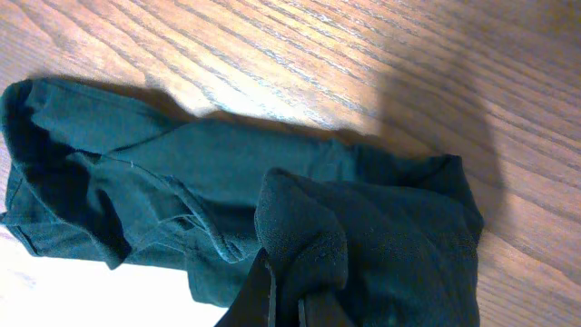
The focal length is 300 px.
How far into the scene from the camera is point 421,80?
174mm

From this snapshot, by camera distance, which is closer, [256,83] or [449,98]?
[449,98]

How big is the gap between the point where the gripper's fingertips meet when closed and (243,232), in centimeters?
10.8

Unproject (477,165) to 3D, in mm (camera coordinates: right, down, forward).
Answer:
(115, 2, 178)

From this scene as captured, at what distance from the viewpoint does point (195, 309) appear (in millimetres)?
242

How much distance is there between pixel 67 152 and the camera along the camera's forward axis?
0.710ft

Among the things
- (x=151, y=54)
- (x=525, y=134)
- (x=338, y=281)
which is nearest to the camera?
(x=338, y=281)

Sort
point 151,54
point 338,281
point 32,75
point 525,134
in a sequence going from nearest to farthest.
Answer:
1. point 338,281
2. point 525,134
3. point 151,54
4. point 32,75

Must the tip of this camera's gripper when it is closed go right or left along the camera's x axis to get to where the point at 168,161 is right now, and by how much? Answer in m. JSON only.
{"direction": "left", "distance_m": 0.081}

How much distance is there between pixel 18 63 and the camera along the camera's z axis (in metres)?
0.228

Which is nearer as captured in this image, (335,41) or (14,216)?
(335,41)

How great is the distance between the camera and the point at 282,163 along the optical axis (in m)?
0.187

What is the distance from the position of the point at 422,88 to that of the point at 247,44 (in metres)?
0.113

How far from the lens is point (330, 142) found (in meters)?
0.179

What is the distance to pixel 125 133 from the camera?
20.1 centimetres

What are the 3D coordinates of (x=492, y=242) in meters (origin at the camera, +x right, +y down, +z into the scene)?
(0.130, 0.051, 0.185)

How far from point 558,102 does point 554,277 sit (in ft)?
0.355

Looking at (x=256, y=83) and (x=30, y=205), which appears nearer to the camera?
(x=256, y=83)

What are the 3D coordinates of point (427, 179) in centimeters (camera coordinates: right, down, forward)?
(8.3, 1.0, 17.5)

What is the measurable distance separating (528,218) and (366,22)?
155 millimetres

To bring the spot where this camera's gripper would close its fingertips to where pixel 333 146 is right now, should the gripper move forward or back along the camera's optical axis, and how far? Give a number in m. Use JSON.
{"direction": "forward", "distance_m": 0.082}

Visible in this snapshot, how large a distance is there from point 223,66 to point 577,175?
224 millimetres

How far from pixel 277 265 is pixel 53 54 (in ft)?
0.819

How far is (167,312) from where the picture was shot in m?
0.248

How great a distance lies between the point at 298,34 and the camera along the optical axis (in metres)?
0.183

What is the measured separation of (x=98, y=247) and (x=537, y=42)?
0.311 metres

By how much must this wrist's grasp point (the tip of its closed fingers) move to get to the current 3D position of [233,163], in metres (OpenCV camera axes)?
(-0.035, -0.034, 0.098)
